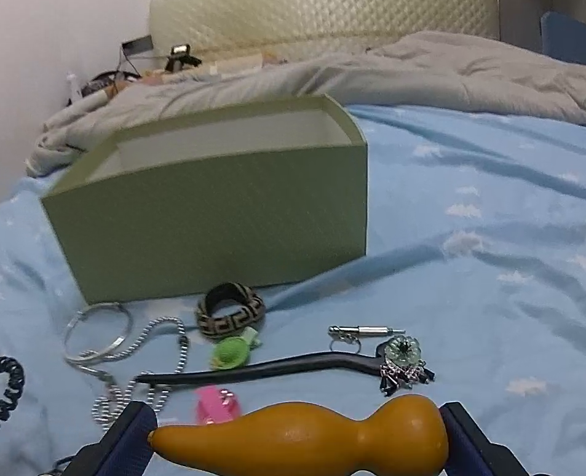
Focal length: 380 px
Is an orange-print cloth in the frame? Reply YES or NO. NO.
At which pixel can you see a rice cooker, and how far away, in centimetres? I don't see a rice cooker.
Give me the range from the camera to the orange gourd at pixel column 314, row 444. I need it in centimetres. 8.3 cm.
